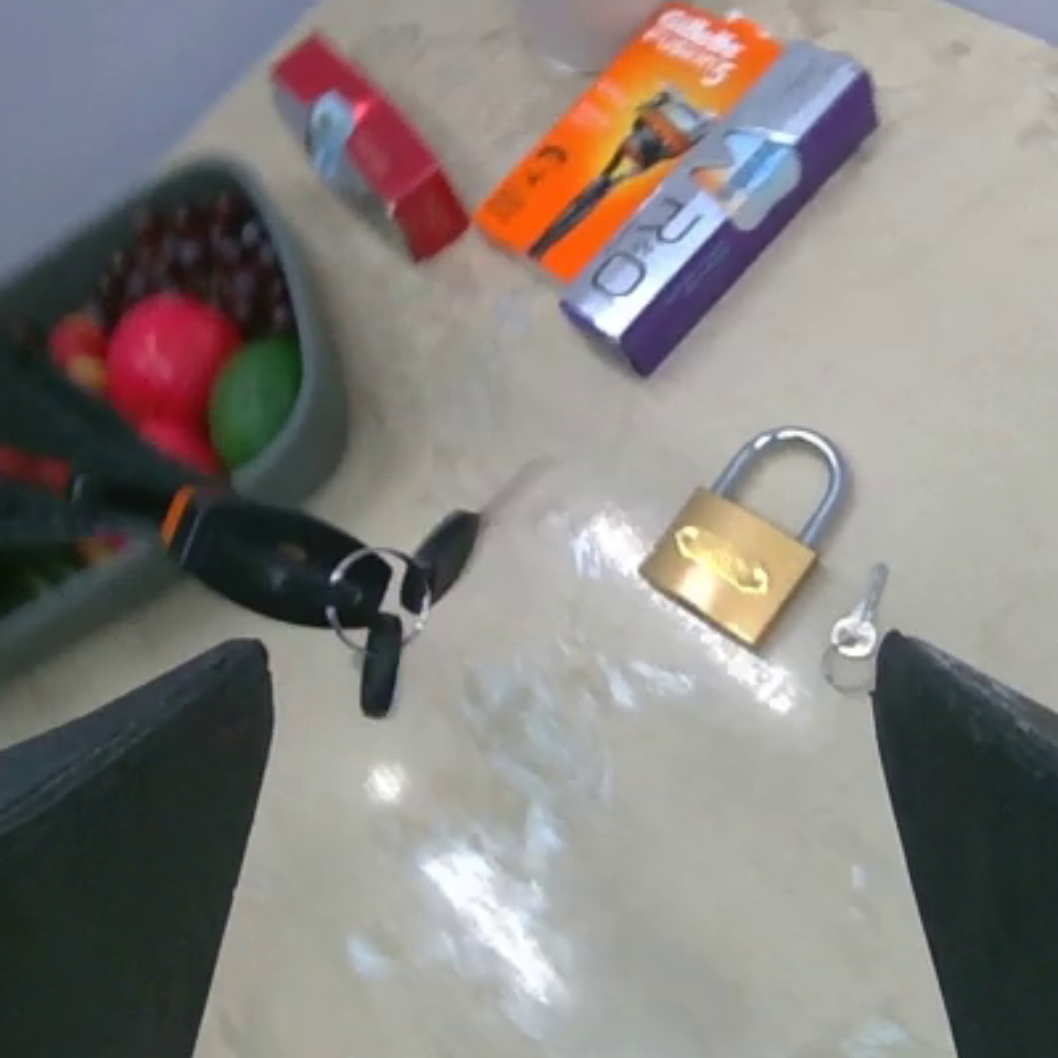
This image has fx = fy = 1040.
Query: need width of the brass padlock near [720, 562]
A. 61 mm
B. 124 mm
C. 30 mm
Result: A. 61 mm
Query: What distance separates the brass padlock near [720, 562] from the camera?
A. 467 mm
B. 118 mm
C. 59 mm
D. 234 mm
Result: A. 467 mm
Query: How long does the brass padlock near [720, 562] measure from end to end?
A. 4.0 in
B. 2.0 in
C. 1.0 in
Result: A. 4.0 in
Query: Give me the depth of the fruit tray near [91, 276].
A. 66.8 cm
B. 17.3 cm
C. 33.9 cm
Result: A. 66.8 cm
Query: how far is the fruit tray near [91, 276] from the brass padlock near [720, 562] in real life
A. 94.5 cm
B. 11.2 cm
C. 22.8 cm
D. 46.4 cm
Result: D. 46.4 cm
